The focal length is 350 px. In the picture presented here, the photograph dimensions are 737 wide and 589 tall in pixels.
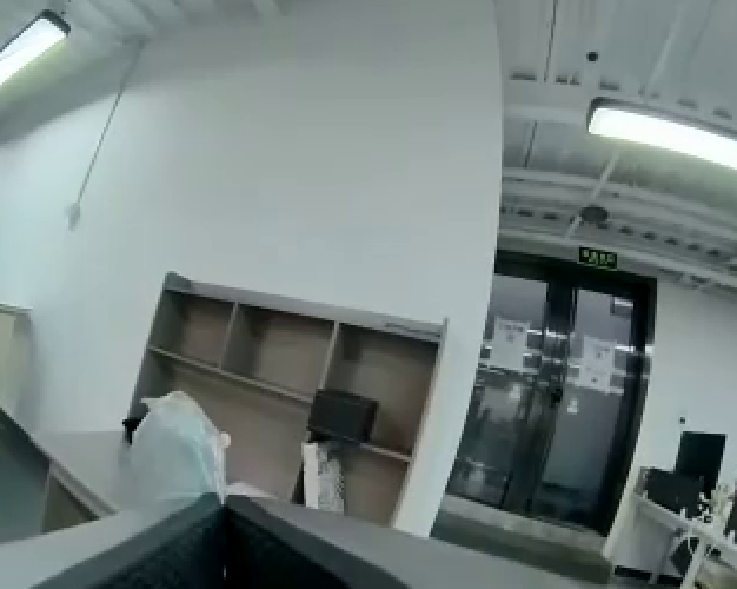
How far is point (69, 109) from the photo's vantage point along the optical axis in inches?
72.36

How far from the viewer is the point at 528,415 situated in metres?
3.617

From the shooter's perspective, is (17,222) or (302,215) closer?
(302,215)

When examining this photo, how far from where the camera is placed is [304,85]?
1.357 m

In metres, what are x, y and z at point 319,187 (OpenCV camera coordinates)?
(-0.156, -0.370, 1.218)

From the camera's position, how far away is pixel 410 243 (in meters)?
1.109

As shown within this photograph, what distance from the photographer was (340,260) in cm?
113.6

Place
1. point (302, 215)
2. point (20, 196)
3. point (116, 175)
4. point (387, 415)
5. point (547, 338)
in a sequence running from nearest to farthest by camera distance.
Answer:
1. point (387, 415)
2. point (302, 215)
3. point (116, 175)
4. point (20, 196)
5. point (547, 338)

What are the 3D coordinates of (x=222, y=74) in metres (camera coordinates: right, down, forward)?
(-0.624, -1.097, 1.496)

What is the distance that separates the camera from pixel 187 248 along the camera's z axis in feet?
4.148

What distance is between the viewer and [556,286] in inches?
153.43

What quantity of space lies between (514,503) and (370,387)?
3.363 metres

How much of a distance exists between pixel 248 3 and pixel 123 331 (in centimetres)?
190.3

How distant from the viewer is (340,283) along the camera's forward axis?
1115 millimetres

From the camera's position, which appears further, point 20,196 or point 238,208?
point 20,196

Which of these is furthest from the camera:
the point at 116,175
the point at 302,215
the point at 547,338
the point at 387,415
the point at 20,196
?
the point at 547,338

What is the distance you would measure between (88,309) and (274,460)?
1163mm

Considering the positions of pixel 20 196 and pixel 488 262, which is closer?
pixel 488 262

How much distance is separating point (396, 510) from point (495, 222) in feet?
2.683

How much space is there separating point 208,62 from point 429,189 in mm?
1364

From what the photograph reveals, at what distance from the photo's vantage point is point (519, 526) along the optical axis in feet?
10.599

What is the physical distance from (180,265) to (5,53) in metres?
2.064

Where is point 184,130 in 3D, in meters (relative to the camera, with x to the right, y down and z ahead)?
(-0.804, -0.803, 1.448)
